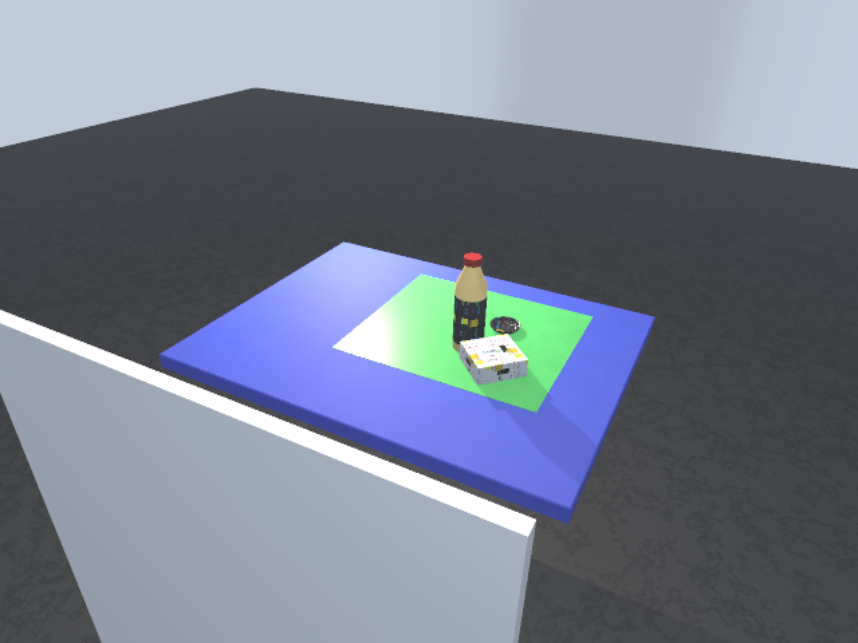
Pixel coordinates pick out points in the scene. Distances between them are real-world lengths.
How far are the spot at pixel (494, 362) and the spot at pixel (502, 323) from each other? 18.2 cm.
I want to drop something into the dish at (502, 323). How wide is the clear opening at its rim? 4.9 cm.
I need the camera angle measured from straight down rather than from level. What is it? 59°.
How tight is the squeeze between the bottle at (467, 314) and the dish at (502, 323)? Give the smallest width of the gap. 3.7 cm.
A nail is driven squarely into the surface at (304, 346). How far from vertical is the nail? 0°.
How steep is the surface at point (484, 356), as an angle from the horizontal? 0°.
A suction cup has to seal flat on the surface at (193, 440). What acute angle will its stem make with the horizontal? 0°.
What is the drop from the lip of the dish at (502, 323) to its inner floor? 0.8 cm.
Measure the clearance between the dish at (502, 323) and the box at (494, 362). 4.4 cm.
